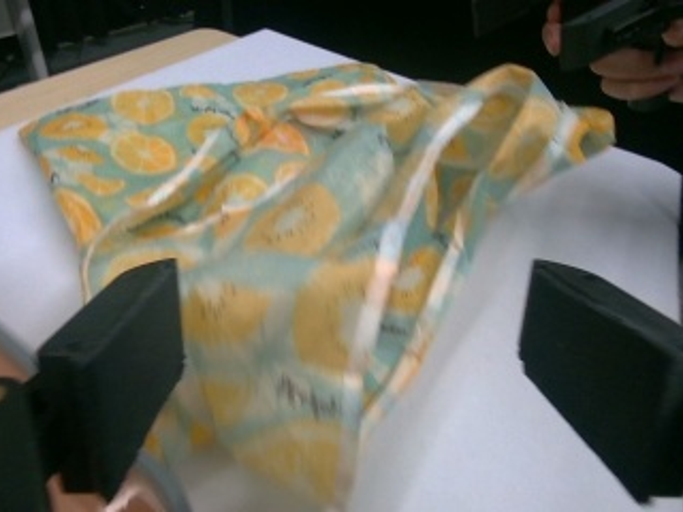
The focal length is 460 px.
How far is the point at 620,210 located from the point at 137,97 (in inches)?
16.61

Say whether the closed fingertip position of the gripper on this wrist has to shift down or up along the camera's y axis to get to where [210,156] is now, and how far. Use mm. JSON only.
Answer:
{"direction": "up", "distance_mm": 78}

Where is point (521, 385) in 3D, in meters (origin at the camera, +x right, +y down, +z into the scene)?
(0.099, 0.071, 0.262)

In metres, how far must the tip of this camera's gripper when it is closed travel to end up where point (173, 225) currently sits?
0.204

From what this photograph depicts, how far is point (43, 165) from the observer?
1.020ft

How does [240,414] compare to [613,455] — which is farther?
[240,414]

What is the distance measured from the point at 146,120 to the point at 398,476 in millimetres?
327

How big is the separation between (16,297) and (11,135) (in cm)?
17.9

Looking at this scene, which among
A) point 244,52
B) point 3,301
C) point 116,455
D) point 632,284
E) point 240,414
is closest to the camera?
point 116,455

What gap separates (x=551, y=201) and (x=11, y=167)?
424 mm

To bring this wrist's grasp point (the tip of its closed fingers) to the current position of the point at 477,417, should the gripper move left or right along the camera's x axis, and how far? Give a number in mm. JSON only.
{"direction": "right", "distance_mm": 68}

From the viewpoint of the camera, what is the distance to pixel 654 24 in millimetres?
251

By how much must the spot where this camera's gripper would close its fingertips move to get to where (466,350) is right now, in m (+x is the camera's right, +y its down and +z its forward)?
(0.070, 0.047, 0.158)

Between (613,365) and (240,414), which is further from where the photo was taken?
(240,414)

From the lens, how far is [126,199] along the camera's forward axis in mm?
298

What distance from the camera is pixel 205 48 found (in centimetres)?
57.5

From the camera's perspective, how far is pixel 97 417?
0.063m

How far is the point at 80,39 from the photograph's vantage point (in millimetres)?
1946

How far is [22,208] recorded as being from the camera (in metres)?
0.294

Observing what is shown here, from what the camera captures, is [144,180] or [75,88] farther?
[75,88]

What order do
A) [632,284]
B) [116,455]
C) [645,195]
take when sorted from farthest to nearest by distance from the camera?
[645,195] > [632,284] > [116,455]

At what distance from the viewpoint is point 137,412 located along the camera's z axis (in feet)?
0.244

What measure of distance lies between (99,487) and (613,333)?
8.0 centimetres

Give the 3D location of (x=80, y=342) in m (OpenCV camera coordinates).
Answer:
(-0.038, 0.013, 0.065)

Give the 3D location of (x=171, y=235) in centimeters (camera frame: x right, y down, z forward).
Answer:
(-10.3, -1.2, 27.6)

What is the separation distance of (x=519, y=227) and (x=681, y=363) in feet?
1.045

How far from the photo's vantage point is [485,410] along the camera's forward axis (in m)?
0.247
